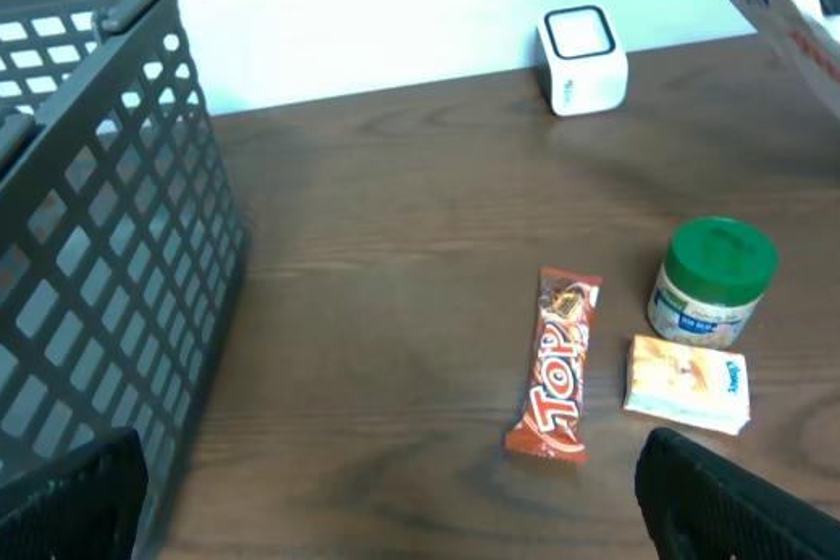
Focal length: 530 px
- Does moving the green lid @ [722, 255] a short way to the left in the image take it farther from the red TOP candy bar @ [546, 438]?
- no
- If you pan a magnifier downward starting at the photo's top edge, which of the red TOP candy bar @ [546, 438] or the green lid @ [722, 255] does it pass over first?
- the green lid
- Seen from the camera, in which direction would pushing the green lid @ [722, 255] sideways first bring it nearer to the red TOP candy bar @ [546, 438]: right or left?
- left
